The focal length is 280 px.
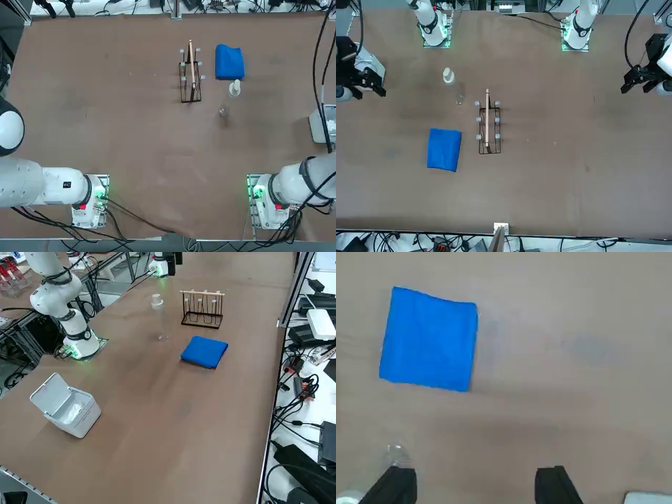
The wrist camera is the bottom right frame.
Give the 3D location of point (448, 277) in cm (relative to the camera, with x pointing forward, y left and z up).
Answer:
(57.3, 11.5, 20.7)

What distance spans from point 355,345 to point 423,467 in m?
0.306

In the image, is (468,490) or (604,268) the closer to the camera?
(604,268)

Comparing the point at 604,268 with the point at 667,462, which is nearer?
the point at 604,268

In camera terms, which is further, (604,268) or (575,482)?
(575,482)

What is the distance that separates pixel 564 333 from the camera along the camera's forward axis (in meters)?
0.602

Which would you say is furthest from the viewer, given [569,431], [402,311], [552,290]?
[569,431]

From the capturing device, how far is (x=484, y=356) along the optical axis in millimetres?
600

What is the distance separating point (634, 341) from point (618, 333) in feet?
0.136

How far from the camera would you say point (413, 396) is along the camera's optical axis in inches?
23.73

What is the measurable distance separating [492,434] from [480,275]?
0.342m

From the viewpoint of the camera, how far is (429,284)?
573 millimetres

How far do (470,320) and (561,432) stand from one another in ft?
1.038

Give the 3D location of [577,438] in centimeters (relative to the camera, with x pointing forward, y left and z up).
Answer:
(63.7, -16.6, -13.7)

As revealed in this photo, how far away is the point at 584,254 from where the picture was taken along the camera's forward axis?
22.91 inches

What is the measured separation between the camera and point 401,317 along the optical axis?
0.554 m

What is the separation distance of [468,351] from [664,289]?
43.4 cm

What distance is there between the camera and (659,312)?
0.608m

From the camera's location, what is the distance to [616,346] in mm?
613

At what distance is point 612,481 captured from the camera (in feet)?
2.155

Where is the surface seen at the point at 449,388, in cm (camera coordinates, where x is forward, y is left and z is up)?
(57.8, 11.2, -2.2)

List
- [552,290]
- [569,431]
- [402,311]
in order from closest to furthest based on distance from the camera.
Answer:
[402,311] → [552,290] → [569,431]

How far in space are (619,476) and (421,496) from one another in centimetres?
46.3
